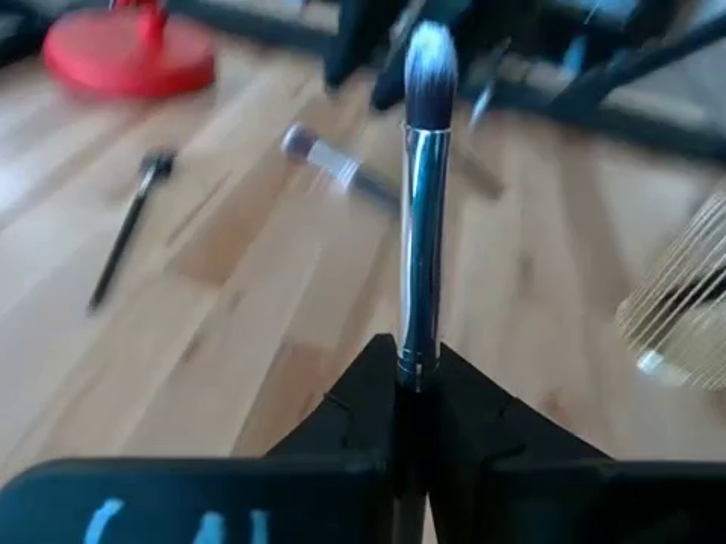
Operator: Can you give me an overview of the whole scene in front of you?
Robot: You are looking over a light wooden surface, with an upright brush between your dark gripper jaws. More brushes lie on the wood behind it, with a round red object at the upper left and a gold wire item at the right edge. Dark equipment runs along the back, and much of the background is blurry.
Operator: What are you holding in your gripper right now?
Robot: A makeup brush
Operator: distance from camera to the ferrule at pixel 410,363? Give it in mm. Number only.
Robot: 81
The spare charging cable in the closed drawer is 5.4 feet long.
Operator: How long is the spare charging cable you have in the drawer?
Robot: 5.4 feet
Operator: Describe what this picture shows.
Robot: A dark gripper holds a brush with a shiny metal ferrule upright above a wooden surface with other items scattered on it.
